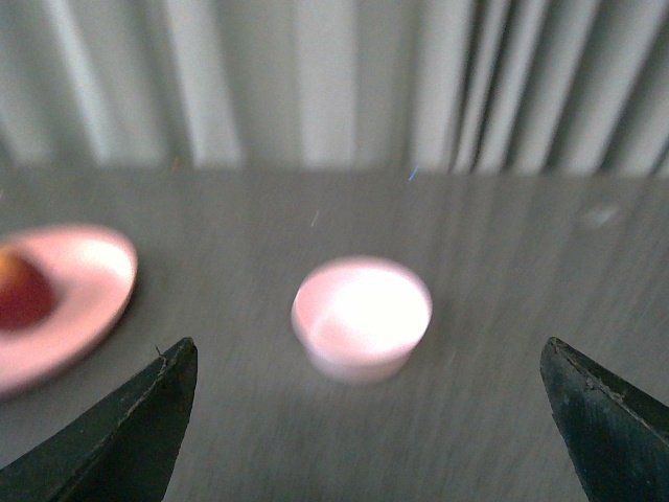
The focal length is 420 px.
Kindly provide the distance between the bowl at (361, 315) and the apple at (21, 294). Use meters. Answer: About 0.32m
Kindly provide the distance between the point at (13, 256) and the plate at (73, 303). Use meters. Answer: About 0.07m
Kindly provide the distance between the point at (470, 175) and the point at (395, 251). Use meters. Answer: About 0.27m
Kindly provide the distance between the point at (146, 261) and the point at (500, 235). Use meters. Answer: About 0.44m
Kindly provide the distance between the point at (322, 210) and the point at (408, 187). Use meters. Answer: About 0.15m
